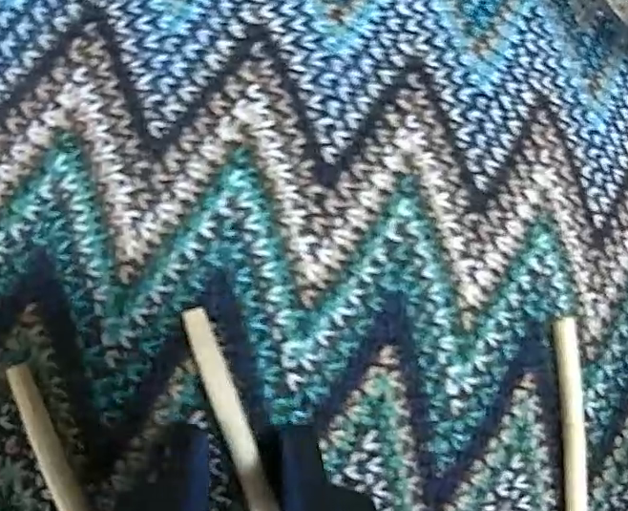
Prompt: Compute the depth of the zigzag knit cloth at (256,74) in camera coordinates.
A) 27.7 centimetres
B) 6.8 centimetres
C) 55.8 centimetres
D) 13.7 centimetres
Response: D

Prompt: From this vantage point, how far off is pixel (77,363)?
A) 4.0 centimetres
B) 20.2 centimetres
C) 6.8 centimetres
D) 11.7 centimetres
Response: D

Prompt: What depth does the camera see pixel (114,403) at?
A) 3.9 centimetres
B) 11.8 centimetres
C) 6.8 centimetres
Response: B

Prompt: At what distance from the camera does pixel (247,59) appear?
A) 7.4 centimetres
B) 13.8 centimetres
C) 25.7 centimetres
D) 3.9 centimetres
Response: B

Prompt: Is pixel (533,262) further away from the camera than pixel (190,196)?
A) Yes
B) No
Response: A

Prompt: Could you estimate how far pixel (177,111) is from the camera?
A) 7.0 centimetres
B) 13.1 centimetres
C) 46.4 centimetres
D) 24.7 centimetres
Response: B

